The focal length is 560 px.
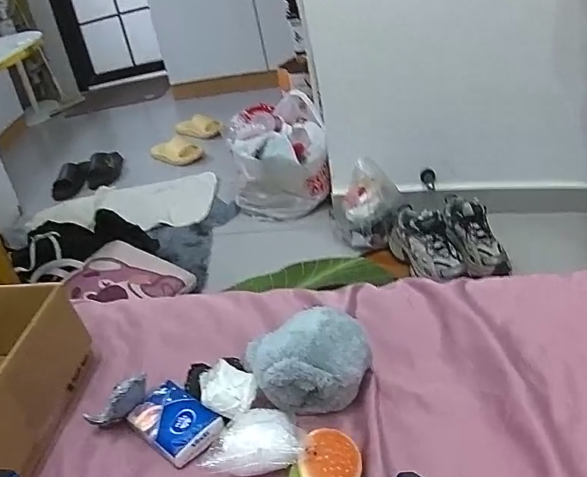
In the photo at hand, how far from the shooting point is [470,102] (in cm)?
136.7

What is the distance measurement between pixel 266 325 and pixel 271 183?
99.0 cm

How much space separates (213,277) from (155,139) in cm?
104.8

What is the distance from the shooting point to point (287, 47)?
246.5cm

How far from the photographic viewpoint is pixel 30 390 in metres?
0.41

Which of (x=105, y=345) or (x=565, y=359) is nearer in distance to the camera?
(x=565, y=359)

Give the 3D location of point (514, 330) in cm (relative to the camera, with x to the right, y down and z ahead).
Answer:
(19.6, 7.3, 46.7)

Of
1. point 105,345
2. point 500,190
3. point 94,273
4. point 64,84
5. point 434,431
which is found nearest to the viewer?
point 434,431

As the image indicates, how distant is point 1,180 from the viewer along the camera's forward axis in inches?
69.85

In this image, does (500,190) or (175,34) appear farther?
(175,34)

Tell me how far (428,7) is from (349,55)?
236 mm

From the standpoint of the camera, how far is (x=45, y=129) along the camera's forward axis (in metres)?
2.72

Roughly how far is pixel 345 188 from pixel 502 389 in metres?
1.13

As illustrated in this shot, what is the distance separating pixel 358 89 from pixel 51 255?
2.897 feet

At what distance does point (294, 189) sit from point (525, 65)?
27.30 inches

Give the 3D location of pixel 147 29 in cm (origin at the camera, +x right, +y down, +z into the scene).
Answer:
(-75.7, -118.5, 292.2)

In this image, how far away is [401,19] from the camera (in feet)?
4.21

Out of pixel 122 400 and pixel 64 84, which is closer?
pixel 122 400

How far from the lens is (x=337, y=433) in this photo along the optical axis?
38.9 cm

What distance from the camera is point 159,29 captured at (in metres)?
2.45

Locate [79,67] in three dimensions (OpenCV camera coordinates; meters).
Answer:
(-1.198, -1.043, 3.042)

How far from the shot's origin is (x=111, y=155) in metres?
2.03

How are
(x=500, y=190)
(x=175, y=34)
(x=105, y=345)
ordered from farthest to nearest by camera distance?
(x=175, y=34) → (x=500, y=190) → (x=105, y=345)
